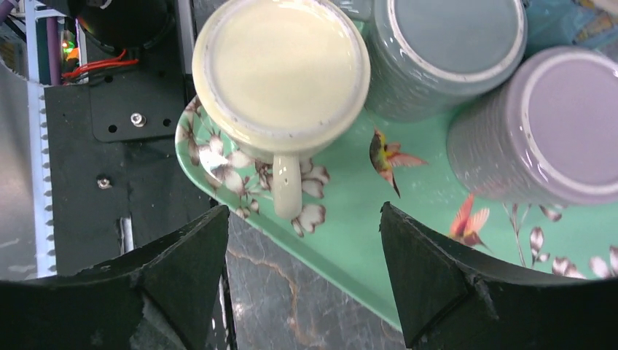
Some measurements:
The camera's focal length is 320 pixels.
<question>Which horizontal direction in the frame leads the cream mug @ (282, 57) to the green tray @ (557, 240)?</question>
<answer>right</answer>
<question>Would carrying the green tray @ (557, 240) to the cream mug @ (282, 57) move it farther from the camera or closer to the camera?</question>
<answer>closer</answer>
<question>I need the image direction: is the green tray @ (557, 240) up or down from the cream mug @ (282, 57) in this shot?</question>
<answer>down</answer>
